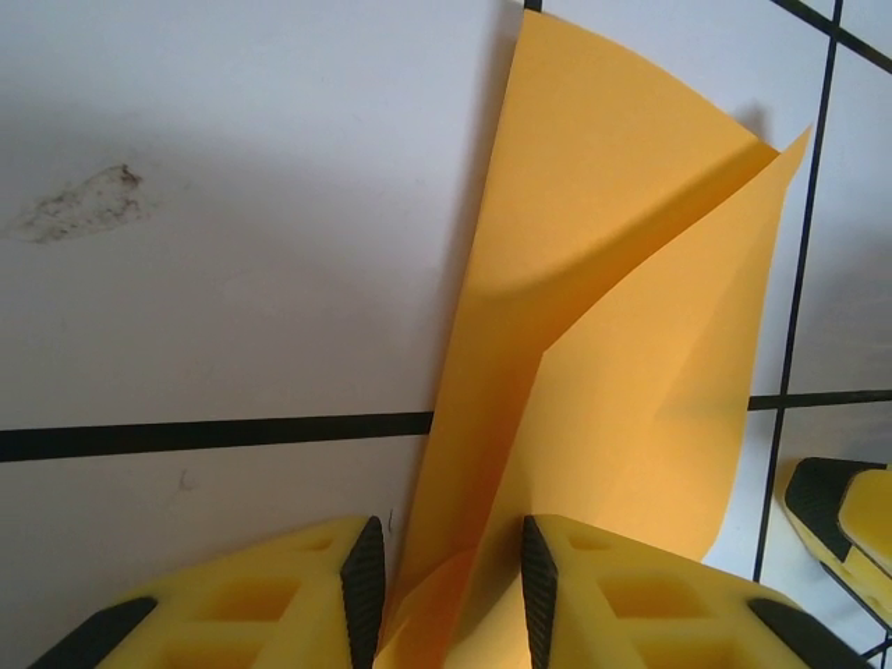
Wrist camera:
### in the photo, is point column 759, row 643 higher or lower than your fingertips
Point column 759, row 643 is lower in the photo.

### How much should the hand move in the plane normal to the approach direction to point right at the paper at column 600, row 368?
Shift it 0.029 metres right and 0.018 metres up.

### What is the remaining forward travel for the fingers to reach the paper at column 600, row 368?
0.026 metres ahead.

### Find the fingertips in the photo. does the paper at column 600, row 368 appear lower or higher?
The paper at column 600, row 368 is higher in the photo.

